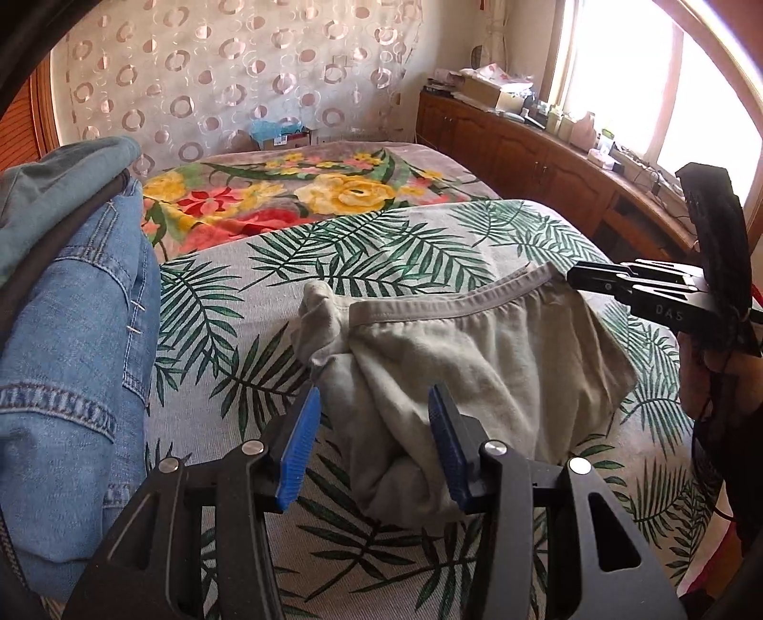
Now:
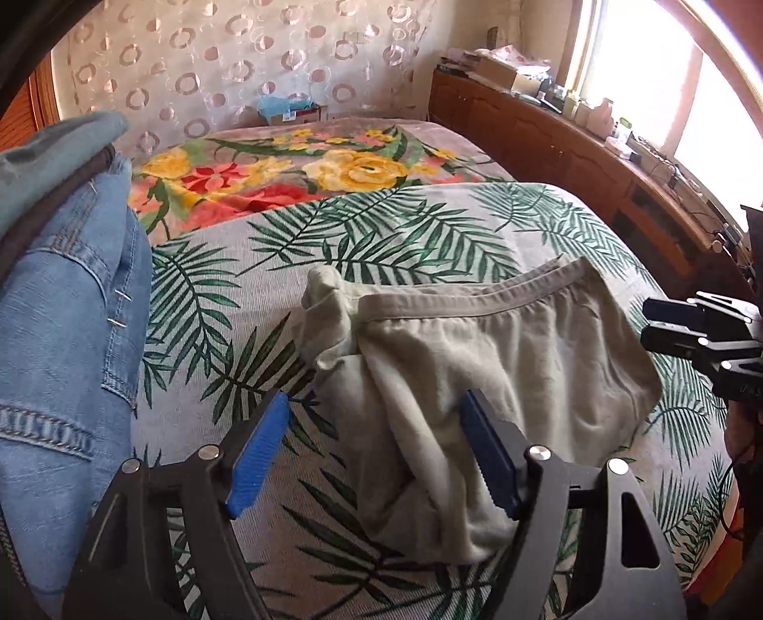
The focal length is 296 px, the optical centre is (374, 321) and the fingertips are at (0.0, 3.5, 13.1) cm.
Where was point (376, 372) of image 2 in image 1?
[365, 368]
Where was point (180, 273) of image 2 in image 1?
[187, 288]
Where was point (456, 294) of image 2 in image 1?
[436, 300]
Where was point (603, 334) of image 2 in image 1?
[574, 330]
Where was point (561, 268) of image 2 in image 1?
[530, 273]
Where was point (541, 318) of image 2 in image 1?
[514, 317]
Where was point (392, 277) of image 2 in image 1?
[378, 290]
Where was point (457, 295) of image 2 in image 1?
[436, 301]
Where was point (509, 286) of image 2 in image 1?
[482, 291]
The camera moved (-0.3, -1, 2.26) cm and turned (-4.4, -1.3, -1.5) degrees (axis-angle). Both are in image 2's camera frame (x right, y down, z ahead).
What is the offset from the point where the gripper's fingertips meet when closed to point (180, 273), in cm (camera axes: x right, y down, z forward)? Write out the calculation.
Same point in image 1: (187, 288)
Lens distortion: too large to triangulate
Estimated depth ≈ 17.1 cm
Right of the camera ≈ -13.5 cm
Down from the camera ≈ -3.3 cm
Offset = (right, down, depth) - fingertips = (-13.5, -3.3, 17.1) - (0.0, 3.5, 13.1) = (-13.5, -6.8, 4.0) cm
Would closing now pinch that exact spot? no
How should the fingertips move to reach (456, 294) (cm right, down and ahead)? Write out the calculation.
Same point in image 1: (436, 300)
Lens distortion: small
Without the rotation = (436, 300) rotated by (4.4, 1.3, 1.5) degrees = (444, 279)
Disparity in y = 279 - 294 = -15 px
Pixels from centre = 279 - 321 = -42 px
Depth = (focal length × move down - pixels from centre × move ahead) / disparity = (296 × (-1) - (-42) × 2.26) / (-15) = (-296 - (-94.92)) / (-15) = -201.08 / (-15) = 13.4 cm
Right of the camera = (x - centre x) × depth / focal length = (456 - 374) × 13.4 / 296 = 3.7 cm
Down from the camera = (y - centre y) × depth / focal length = (294 - 321) × 13.4 / 296 = -1.2 cm
Offset = (right, down, depth) - fingertips = (3.7, -1.2, 13.4) - (0.0, 3.5, 13.1) = (3.7, -4.7, 0.3) cm
Would closing now pinch that exact spot? no
